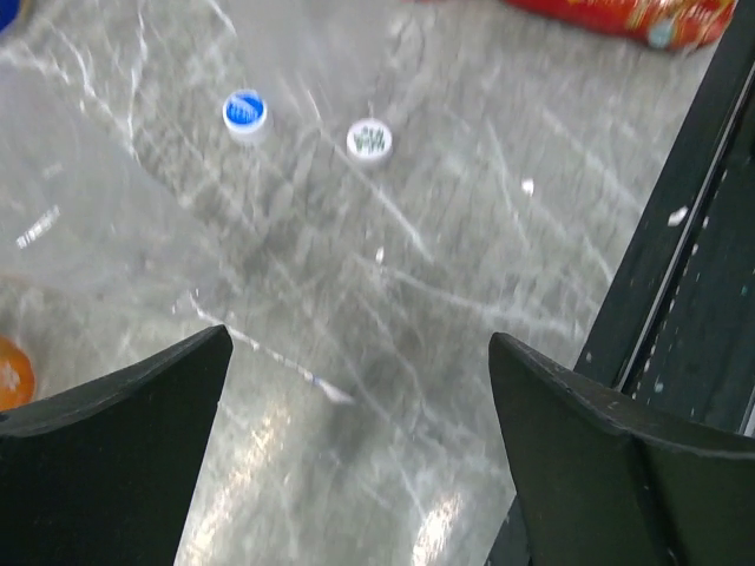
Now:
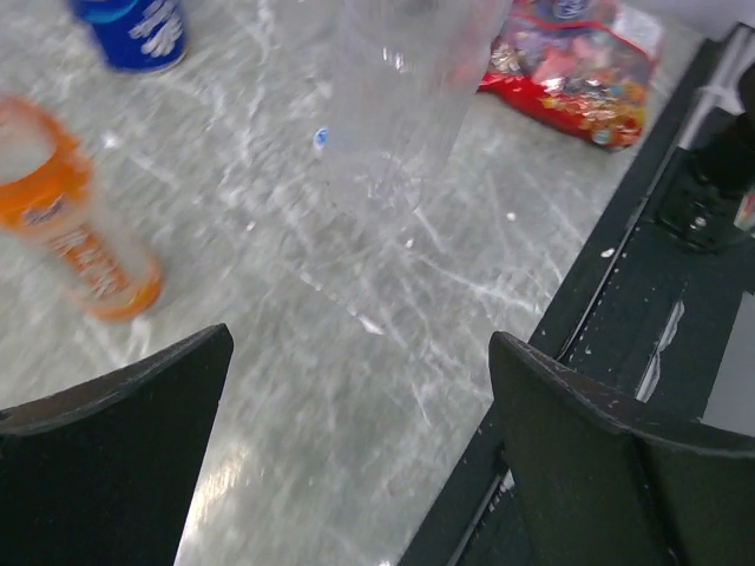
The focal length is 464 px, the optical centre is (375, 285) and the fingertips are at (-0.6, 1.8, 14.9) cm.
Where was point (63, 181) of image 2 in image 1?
out of view
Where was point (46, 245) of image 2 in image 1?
out of view
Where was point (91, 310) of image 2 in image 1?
out of view
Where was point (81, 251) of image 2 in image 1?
out of view
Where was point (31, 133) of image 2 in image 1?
out of view
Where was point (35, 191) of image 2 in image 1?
out of view
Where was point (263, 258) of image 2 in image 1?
[173, 313]
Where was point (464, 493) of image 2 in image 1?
out of view
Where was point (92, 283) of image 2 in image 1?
out of view
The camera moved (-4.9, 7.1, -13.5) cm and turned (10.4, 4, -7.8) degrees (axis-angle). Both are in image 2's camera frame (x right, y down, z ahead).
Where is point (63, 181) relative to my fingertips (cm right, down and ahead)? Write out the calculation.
In image 1: out of view, so can't triangulate
Depth by eye ≈ 22.1 cm
Right of the camera ≈ -15.1 cm
Down from the camera ≈ -5.1 cm
Offset = (right, down, depth) − fingertips = (-15.1, -5.1, 22.1) − (-0.6, 1.8, 14.9) = (-14.5, -6.9, 7.2) cm
Would closing now pinch that exact spot? no
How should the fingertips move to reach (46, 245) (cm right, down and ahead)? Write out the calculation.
In image 1: out of view, so can't triangulate
Depth by eye ≈ 24.1 cm
Right of the camera ≈ -17.4 cm
Down from the camera ≈ -2.1 cm
Offset = (right, down, depth) − fingertips = (-17.4, -2.1, 24.1) − (-0.6, 1.8, 14.9) = (-16.8, -3.9, 9.2) cm
Would closing now pinch that exact spot? no
